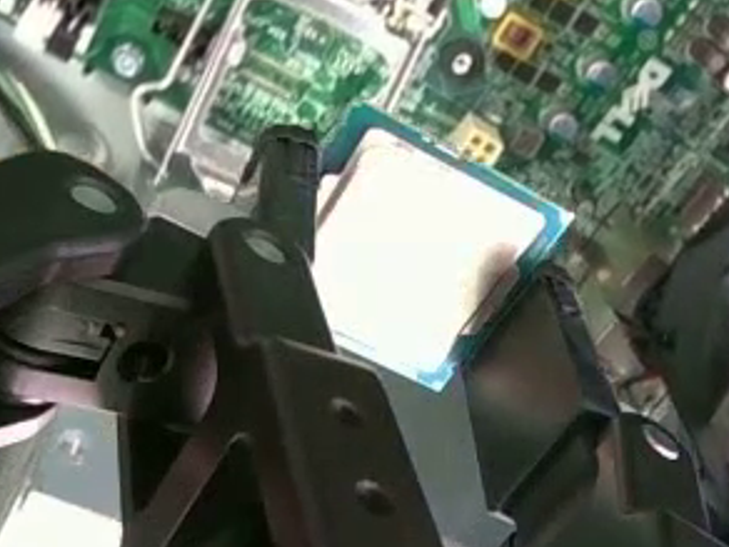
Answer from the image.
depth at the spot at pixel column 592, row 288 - 295 millimeters.
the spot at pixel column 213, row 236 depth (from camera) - 112 millimeters.
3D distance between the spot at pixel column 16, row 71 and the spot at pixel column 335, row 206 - 161 millimeters.
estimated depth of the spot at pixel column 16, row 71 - 270 millimeters.
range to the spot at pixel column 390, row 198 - 146 millimeters.
